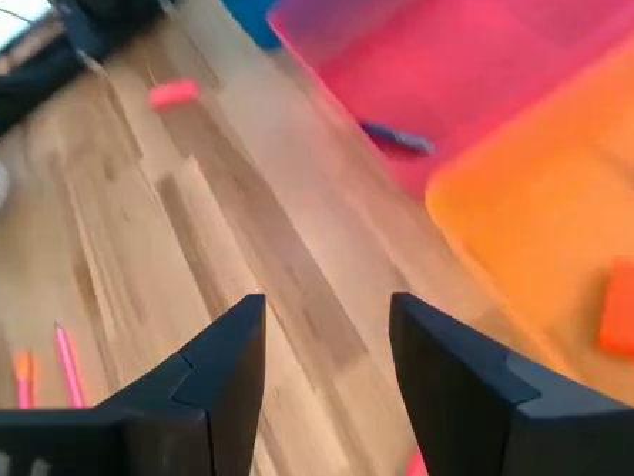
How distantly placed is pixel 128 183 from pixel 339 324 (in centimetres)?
24.9

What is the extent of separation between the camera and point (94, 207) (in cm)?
42.5

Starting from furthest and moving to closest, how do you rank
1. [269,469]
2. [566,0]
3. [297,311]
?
[566,0] > [297,311] > [269,469]

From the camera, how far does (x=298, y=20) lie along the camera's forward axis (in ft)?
1.180

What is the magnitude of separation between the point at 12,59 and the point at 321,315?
584 mm

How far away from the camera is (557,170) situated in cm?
29.4

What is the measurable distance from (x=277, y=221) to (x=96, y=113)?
0.903 ft

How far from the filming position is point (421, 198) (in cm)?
31.7

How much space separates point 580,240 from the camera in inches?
10.78

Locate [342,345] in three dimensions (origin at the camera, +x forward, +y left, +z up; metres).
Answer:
(0.296, -0.016, -0.069)

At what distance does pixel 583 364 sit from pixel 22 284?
1.479 feet

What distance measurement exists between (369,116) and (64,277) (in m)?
0.301

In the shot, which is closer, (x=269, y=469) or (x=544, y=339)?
(x=544, y=339)

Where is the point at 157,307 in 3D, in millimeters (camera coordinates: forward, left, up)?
(355, 126, -54)

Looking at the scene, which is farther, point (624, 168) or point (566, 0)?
point (566, 0)

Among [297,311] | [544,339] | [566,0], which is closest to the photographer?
[544,339]

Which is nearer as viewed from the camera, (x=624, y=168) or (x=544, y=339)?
(x=544, y=339)

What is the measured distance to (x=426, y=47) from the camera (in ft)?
1.196

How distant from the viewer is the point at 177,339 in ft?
1.107

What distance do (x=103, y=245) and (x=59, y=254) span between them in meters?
0.053

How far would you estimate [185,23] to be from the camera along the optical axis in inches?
19.25

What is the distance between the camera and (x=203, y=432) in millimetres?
53

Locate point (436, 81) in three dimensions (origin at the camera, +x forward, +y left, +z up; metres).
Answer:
(0.349, -0.089, 0.117)
